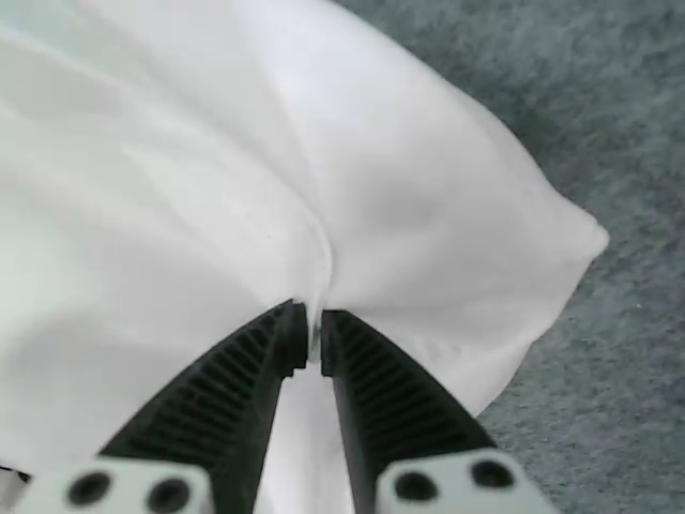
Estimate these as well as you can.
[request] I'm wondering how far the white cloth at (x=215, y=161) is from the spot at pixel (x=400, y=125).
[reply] 1.7 in
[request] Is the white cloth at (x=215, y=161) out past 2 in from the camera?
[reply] Yes
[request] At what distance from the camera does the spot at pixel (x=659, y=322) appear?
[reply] 5.7 in
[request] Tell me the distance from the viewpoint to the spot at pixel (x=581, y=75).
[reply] 3.9 in
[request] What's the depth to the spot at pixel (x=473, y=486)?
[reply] 2.9 in
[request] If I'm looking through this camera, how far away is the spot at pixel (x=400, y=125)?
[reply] 4.1 in
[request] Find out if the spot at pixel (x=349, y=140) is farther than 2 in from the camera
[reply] Yes
